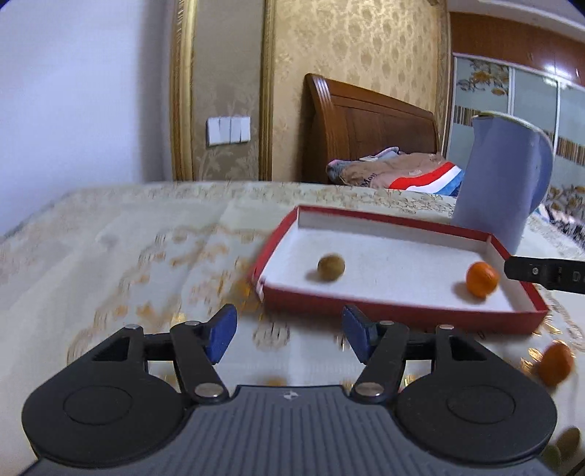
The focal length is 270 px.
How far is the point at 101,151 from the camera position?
0.69 m

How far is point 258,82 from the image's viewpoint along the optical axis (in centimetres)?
90.7

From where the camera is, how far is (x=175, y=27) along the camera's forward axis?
59.7 centimetres

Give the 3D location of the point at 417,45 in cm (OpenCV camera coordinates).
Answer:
(111.5, -173.6, 173.2)

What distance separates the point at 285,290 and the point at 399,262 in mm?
181

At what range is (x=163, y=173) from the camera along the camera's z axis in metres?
0.86

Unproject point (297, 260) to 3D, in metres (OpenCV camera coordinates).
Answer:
(0.009, 0.020, 0.333)

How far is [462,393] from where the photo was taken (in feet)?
0.17

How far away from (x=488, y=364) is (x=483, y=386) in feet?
0.04

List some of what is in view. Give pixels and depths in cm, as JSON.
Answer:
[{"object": "tall blue kettle", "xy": [501, 179], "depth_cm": 33.9}, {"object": "red-edged box lid", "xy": [402, 315], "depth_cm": 22.1}, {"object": "orange tangerine", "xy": [482, 278], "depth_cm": 25.7}, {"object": "small brown-green fruit", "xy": [331, 267], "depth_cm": 28.7}]

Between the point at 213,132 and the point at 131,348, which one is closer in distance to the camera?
the point at 131,348

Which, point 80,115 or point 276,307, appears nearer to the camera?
point 276,307

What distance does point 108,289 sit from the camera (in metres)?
0.26

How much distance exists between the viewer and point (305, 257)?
339 mm

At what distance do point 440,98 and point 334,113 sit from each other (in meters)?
2.04

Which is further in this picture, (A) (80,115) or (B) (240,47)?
(B) (240,47)

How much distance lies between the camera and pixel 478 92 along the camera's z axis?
8.225 ft

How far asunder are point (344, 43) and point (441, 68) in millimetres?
1781
